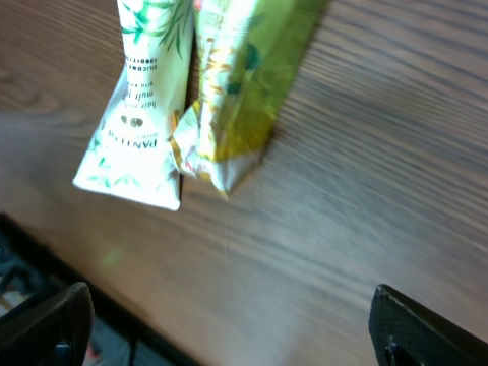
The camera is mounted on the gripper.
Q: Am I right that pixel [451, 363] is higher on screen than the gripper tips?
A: No.
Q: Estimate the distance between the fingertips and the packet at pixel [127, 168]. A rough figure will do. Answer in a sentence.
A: From the fingertips, the distance to the packet at pixel [127, 168] comes to 0.14 m.
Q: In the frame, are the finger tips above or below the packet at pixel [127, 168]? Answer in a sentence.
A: In the frame, the finger tips are below the packet at pixel [127, 168].
